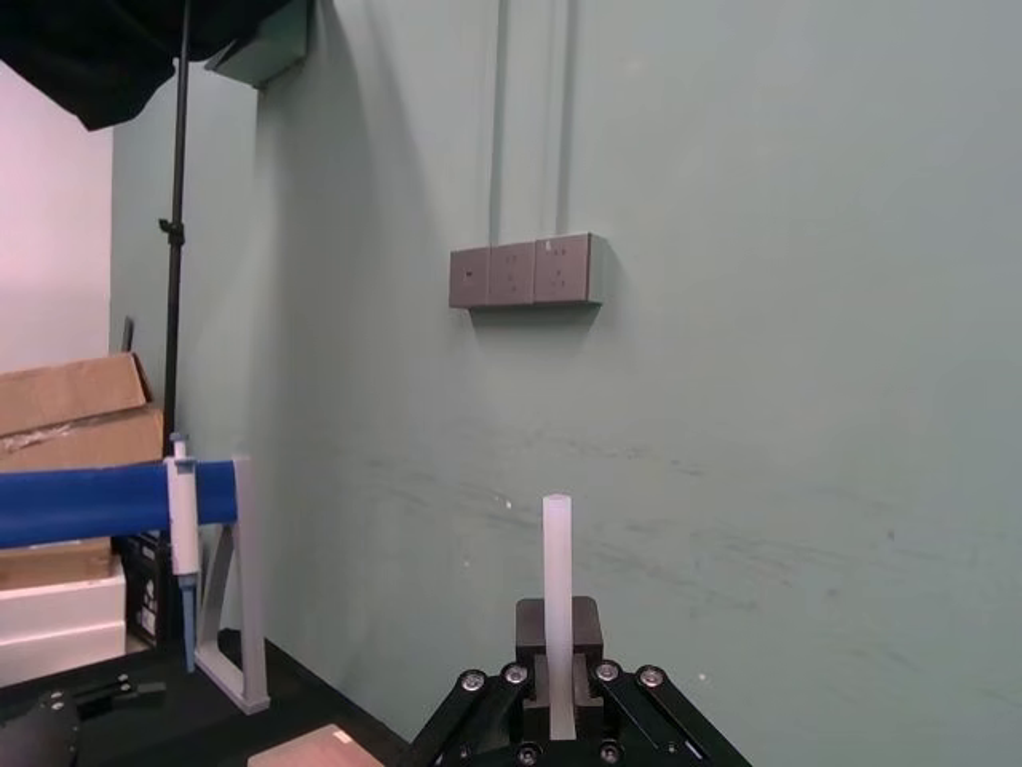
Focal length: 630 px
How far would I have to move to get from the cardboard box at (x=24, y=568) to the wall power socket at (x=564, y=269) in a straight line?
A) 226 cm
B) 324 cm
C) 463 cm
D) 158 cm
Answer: D) 158 cm
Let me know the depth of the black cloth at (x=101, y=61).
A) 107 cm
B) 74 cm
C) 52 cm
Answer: A) 107 cm
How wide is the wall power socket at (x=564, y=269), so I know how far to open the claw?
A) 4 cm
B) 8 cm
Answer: B) 8 cm
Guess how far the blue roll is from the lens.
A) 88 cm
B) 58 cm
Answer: B) 58 cm
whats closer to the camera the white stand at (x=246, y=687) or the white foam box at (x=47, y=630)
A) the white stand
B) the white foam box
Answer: A) the white stand
